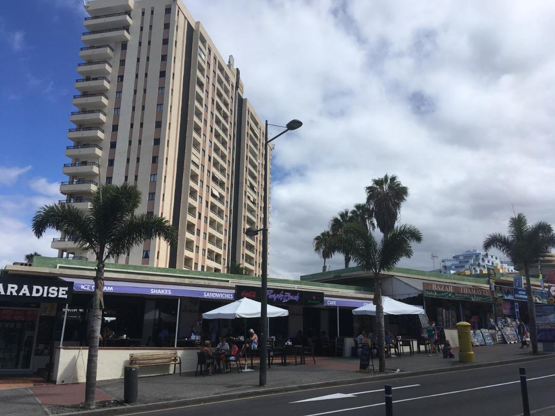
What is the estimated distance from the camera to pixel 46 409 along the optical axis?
1085cm

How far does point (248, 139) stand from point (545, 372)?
66486 millimetres

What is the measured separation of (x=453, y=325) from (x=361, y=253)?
47.3 ft

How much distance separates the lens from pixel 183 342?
68.2 feet

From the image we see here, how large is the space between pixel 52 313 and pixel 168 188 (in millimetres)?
32771

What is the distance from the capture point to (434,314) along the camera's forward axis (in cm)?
2905

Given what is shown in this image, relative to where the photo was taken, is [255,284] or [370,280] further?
[370,280]

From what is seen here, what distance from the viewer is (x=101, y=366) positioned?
15867 millimetres

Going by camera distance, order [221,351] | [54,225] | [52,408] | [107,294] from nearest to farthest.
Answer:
1. [52,408]
2. [54,225]
3. [221,351]
4. [107,294]

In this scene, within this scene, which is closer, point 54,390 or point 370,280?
point 54,390

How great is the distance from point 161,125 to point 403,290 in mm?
34561

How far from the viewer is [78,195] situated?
51.0 metres

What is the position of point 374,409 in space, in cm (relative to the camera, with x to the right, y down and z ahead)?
(218, 453, 1005)

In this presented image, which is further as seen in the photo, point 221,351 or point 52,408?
point 221,351

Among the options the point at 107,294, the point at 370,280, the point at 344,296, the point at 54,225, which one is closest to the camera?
the point at 54,225

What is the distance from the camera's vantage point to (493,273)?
30547mm

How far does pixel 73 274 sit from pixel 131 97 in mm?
38801

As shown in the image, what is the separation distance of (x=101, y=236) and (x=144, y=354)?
585 centimetres

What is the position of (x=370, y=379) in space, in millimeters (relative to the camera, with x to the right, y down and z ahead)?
(3207, 5896, 15422)

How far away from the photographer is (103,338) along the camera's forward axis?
18.3 meters

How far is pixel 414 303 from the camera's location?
94.7 feet

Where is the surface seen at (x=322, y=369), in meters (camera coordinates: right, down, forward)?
(1.76, 6.36, 17.69)

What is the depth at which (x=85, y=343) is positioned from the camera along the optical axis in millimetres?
19469
